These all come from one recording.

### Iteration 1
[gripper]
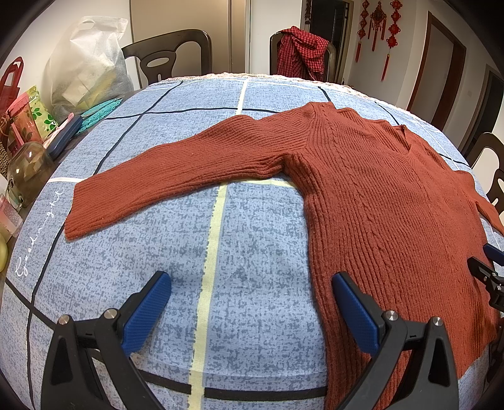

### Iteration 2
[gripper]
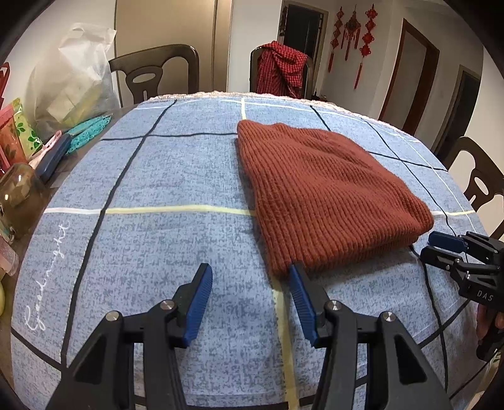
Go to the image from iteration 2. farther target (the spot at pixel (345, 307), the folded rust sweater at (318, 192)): folded rust sweater at (318, 192)
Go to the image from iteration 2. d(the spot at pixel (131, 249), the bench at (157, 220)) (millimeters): 35
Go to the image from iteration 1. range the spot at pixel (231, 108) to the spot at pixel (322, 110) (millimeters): 137
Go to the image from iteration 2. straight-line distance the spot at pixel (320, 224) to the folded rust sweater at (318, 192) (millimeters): 29
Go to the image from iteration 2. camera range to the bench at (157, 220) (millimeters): 157
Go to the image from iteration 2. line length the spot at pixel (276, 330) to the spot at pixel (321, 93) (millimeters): 3697
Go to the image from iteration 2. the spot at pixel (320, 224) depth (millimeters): 133
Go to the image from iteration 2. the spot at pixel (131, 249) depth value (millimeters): 136
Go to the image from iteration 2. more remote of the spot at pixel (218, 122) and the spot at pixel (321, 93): spot at pixel (321, 93)
